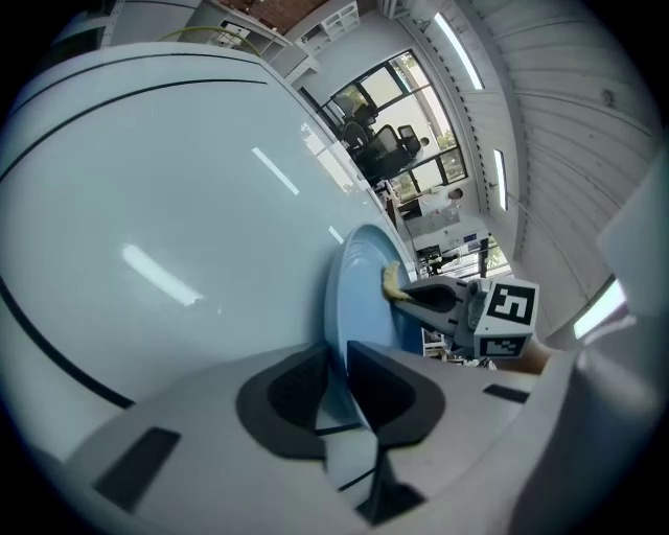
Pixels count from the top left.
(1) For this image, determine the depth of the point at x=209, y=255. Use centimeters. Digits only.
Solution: 8.0
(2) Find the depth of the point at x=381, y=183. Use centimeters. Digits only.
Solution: 178.3
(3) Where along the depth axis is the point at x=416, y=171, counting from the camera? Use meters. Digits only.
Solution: 3.689
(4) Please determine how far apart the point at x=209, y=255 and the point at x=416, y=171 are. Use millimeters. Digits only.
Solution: 5015
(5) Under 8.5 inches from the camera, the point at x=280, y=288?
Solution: yes
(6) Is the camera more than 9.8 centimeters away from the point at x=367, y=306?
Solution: yes
